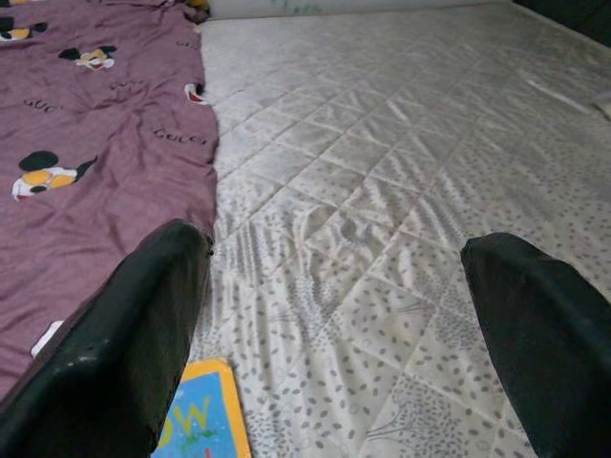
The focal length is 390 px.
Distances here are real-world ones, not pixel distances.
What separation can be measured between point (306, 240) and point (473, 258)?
0.45m

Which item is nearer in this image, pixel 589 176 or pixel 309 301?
pixel 309 301

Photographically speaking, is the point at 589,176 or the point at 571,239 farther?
the point at 589,176

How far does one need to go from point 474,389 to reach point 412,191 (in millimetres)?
317

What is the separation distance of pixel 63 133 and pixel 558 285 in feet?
2.69

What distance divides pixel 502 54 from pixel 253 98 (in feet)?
2.33

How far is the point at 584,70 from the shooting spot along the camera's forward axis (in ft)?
3.23

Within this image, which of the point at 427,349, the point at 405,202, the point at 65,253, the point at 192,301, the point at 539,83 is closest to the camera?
the point at 192,301

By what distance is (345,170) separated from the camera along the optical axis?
0.66 m

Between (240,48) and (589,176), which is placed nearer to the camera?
(589,176)

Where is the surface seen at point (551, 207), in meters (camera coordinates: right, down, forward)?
(0.379, -0.030, 0.597)

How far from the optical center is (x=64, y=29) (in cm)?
98.3

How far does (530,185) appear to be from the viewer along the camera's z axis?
635mm

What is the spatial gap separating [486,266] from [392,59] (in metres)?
1.03

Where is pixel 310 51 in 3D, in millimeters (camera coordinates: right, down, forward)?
(9, -474, 1035)

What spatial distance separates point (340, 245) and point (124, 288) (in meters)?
0.47

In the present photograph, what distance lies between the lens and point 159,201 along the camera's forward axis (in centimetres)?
55.0

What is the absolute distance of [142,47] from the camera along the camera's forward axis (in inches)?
38.20

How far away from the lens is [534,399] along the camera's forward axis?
2.92 inches

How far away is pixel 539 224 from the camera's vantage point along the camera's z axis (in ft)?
1.86

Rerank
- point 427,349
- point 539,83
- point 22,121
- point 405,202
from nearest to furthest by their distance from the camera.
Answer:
point 427,349 → point 405,202 → point 22,121 → point 539,83

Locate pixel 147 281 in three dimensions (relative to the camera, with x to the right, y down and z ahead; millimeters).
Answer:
(-28, 10, 68)

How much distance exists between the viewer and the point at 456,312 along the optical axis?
0.46 metres
